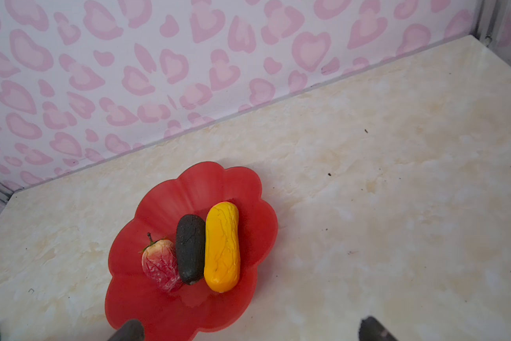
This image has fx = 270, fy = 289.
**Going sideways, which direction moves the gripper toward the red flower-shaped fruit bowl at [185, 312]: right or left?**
left

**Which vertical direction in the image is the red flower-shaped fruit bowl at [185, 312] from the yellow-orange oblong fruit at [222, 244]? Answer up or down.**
down

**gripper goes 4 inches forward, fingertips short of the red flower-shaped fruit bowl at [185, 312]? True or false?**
True.

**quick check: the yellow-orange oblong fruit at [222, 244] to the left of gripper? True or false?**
True.

